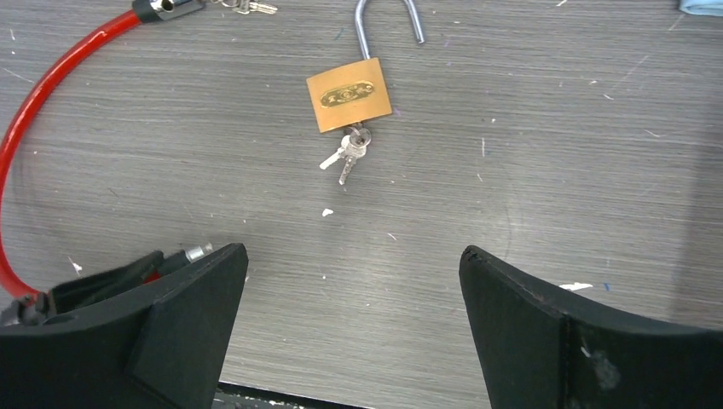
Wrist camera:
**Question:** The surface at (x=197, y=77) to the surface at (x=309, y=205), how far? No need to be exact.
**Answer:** 16 centimetres

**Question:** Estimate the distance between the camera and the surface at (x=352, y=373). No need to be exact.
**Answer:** 36 centimetres

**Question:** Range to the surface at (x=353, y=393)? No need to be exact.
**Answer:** 36 centimetres

